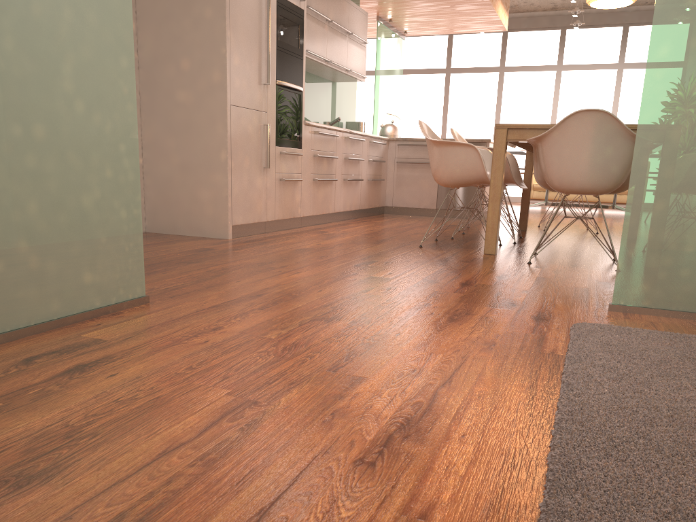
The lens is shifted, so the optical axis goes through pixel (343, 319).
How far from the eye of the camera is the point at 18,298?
1700mm

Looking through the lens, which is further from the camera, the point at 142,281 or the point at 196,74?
the point at 196,74

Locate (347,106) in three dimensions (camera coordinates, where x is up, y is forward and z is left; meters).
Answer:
(2.73, 7.69, -0.05)

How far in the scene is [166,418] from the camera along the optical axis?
1208 millimetres

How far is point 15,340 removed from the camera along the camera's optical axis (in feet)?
5.54

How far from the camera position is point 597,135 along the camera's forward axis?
3.23 metres

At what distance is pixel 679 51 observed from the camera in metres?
2.09

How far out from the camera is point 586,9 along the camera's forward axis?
10532mm

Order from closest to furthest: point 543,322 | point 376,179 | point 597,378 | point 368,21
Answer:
point 597,378 → point 543,322 → point 376,179 → point 368,21

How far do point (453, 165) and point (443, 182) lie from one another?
0.52 feet

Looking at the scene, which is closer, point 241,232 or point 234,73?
point 234,73

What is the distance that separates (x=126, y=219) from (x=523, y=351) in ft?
4.52

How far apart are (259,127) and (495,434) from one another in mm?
3731

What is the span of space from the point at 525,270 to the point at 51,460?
9.02 ft

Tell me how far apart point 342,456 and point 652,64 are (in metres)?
1.91

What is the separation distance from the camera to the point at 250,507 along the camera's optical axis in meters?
0.90

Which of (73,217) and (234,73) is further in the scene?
(234,73)

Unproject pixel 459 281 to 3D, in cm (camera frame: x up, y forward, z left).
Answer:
(18, 287, -55)

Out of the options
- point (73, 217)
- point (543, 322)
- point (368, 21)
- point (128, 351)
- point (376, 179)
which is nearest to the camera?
point (128, 351)

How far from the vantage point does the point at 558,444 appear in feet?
3.66

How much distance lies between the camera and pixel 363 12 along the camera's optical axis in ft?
22.4

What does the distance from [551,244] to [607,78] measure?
7673 millimetres

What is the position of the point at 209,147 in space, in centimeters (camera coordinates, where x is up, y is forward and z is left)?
(118, 412, 92)
